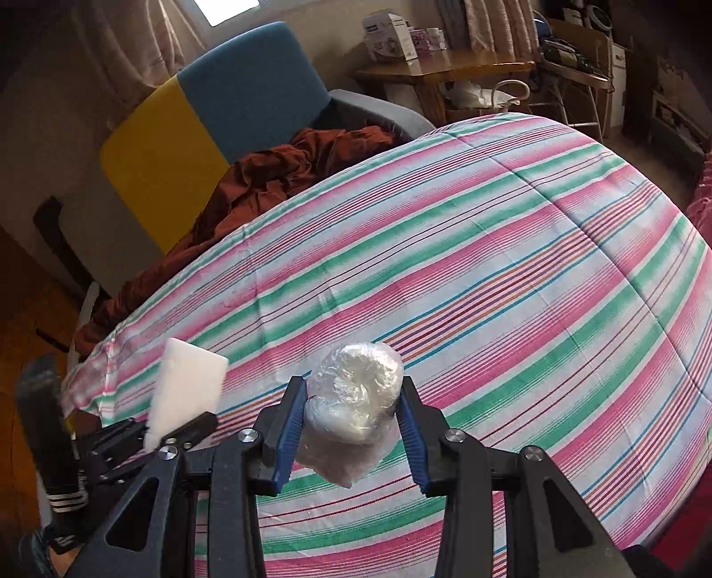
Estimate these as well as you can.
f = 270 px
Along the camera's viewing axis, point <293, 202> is 35.4 cm out.
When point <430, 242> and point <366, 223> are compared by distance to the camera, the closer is point <430, 242>.
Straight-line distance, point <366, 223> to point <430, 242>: 7.6 cm.
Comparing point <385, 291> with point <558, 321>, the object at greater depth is point <385, 291>.
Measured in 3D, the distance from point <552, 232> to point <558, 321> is 9.8 cm.
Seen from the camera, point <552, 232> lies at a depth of 20.3 cm.
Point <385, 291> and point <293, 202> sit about 21.0 cm from each other.
